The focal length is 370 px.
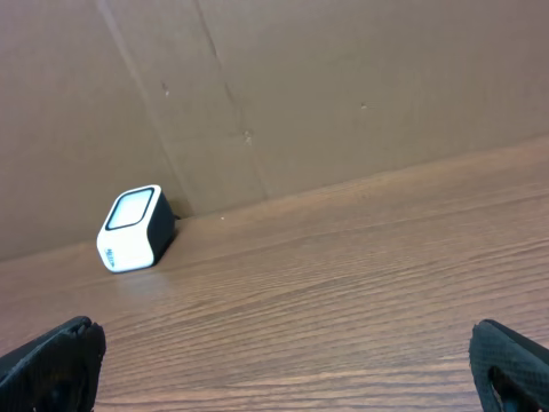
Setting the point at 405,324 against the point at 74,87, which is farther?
the point at 74,87

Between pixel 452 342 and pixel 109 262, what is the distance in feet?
1.61

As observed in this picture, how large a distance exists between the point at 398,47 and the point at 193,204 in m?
0.43

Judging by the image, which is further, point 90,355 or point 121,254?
point 121,254

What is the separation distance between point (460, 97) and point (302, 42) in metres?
0.25

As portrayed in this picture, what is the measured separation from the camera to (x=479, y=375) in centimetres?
8.9

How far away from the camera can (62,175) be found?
2.345 ft

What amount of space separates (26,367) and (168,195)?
0.64m

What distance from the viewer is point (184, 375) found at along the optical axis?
1.161ft

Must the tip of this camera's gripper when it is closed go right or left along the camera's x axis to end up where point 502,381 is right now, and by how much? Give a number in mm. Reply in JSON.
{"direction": "right", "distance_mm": 46}

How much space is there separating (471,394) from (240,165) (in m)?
0.48

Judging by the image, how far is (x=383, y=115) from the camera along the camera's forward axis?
1.856ft

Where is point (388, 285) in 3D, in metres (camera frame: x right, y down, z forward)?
(0.115, 0.080, 0.369)

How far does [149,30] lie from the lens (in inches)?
22.13

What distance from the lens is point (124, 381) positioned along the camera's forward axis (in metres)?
0.37

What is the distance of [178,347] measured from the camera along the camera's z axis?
0.39 m

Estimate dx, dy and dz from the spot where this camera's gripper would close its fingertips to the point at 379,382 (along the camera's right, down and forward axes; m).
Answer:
(0.075, 0.101, 0.184)

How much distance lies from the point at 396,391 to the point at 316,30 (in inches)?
18.39

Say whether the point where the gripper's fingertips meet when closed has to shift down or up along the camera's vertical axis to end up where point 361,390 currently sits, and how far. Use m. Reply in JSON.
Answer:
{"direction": "down", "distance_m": 0.106}

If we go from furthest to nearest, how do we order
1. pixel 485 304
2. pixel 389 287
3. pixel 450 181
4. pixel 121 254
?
pixel 121 254 → pixel 450 181 → pixel 389 287 → pixel 485 304

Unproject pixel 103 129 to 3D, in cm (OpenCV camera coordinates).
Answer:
(-29.5, -13.2, 65.5)

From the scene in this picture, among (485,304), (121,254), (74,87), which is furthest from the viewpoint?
(74,87)

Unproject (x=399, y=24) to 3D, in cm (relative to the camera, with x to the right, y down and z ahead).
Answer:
(17.4, -25.3, 50.4)

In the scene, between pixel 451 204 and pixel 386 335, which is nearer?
pixel 386 335

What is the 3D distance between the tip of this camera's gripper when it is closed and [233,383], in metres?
0.26

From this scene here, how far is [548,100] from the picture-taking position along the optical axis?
0.52 m

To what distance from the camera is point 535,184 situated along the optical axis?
43.7 cm
